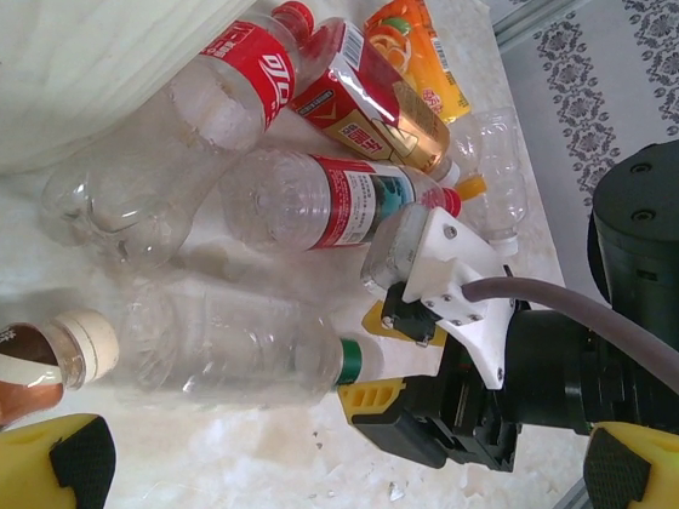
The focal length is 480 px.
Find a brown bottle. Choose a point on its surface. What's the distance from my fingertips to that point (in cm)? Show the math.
Where the fingertips would meet: pixel (348, 442), depth ~ 9.4 cm
Brown bottle: pixel (74, 349), depth ~ 19.5 cm
Forward = object depth - fingertip depth = 19.5 - 9.4 = 10.1 cm
Right of the fingertips ~ -11.2 cm
Down from the fingertips ~ -0.1 cm
Straight-line distance = sqrt(forward**2 + right**2 + down**2) = sqrt(10.1**2 + (-11.2)**2 + (-0.1)**2) = 15.1 cm
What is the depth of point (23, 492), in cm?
7.0
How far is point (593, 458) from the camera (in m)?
0.09
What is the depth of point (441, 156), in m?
0.42
